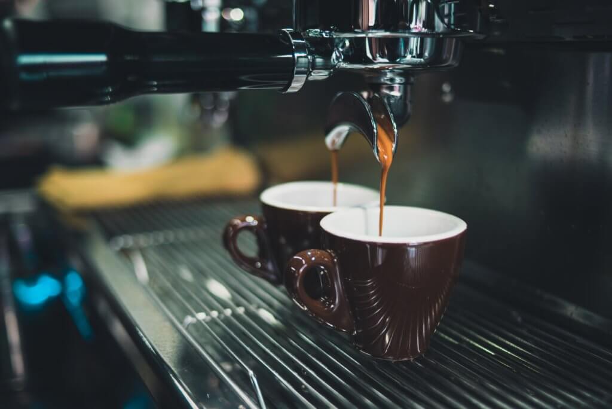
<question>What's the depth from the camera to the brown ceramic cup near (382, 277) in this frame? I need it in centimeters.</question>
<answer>40.7</answer>
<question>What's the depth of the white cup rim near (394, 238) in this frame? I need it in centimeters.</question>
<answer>40.3</answer>
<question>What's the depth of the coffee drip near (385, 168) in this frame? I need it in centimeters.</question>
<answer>42.7</answer>
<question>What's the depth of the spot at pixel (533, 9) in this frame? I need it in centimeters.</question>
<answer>44.0</answer>
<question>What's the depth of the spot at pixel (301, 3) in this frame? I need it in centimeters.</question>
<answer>43.6</answer>
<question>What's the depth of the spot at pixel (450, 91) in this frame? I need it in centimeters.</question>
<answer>53.4</answer>
